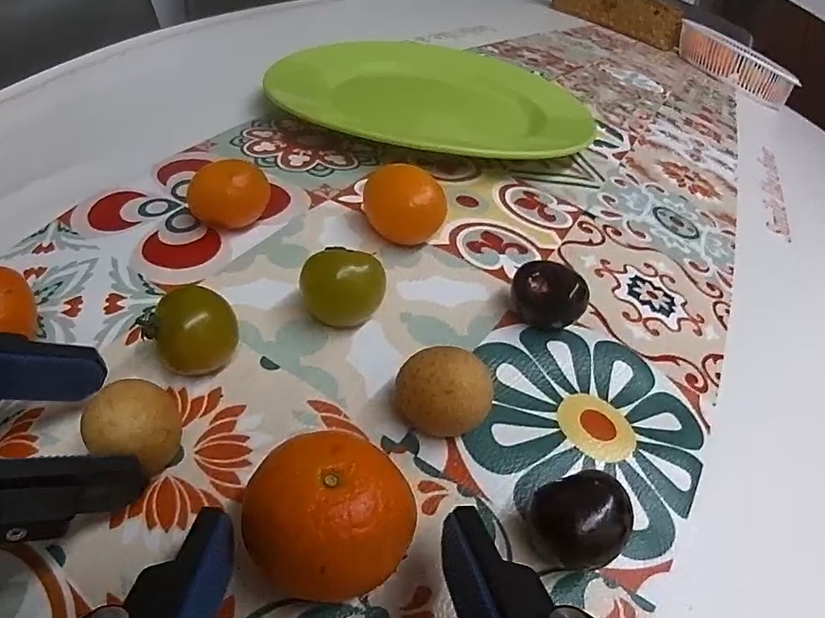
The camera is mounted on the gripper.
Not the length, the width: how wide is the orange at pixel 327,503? Roughly 3.8 cm.
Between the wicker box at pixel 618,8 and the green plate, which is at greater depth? The wicker box.
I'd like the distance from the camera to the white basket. Roughly 62.6 cm.
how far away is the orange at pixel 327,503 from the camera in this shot Roughly 10.5 cm.
